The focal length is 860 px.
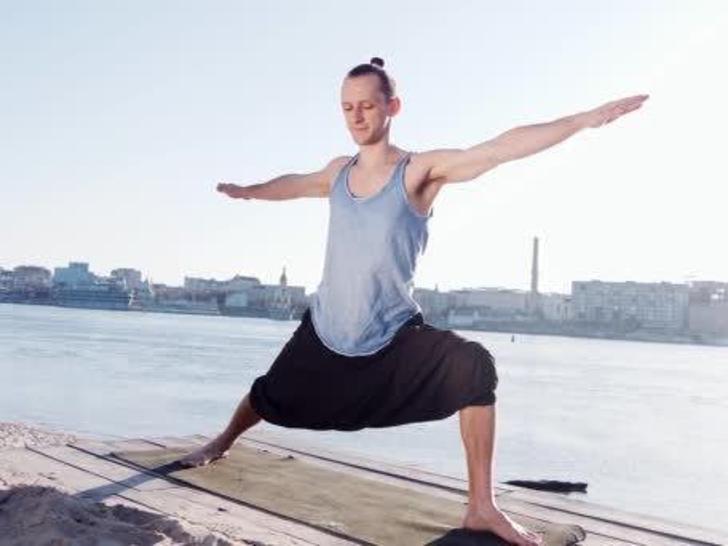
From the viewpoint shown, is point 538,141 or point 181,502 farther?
point 181,502

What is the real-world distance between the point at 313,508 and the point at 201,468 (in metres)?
0.82

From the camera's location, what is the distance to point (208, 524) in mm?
2887

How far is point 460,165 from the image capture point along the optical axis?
287cm

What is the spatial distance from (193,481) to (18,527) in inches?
38.8

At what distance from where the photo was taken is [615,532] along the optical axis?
3119 millimetres

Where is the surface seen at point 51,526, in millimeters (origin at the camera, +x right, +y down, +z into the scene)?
(-935, 758, 2596)

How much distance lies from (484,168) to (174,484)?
1.82 meters

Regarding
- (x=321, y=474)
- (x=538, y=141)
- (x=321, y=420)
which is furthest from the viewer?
(x=321, y=474)

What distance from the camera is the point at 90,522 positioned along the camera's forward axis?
107 inches

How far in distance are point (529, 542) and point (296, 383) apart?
1037 mm

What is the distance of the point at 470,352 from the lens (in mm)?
2823

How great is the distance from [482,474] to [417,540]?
0.31 metres

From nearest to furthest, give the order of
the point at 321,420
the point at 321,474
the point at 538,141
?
the point at 538,141 < the point at 321,420 < the point at 321,474

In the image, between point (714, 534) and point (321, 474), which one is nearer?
point (714, 534)

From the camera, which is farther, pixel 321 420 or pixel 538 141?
pixel 321 420

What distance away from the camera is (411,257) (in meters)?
3.01

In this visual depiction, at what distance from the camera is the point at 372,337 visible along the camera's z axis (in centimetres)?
303

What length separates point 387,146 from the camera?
10.2 ft

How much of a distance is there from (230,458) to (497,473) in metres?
8.07

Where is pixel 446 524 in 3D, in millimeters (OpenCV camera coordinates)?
(293, 896, 3055)

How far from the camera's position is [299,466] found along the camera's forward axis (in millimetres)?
4106

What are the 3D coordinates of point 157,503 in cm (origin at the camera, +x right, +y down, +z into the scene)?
(-75, 84, 315)
